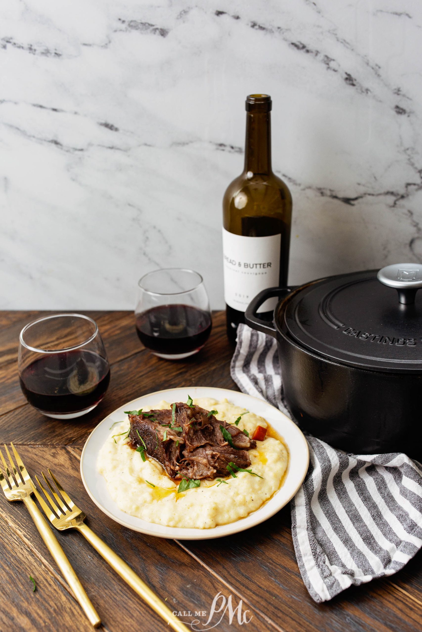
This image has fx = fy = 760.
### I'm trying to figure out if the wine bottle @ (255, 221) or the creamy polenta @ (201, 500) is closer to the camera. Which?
The creamy polenta.

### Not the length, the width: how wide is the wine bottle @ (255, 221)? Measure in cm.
Around 8.1 centimetres.

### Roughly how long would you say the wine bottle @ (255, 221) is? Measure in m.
Around 0.303 metres.

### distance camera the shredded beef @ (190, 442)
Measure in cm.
Around 76.9 centimetres.

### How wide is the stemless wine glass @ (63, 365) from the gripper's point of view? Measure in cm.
Around 9.8 centimetres.

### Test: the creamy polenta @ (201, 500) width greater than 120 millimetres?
Yes.

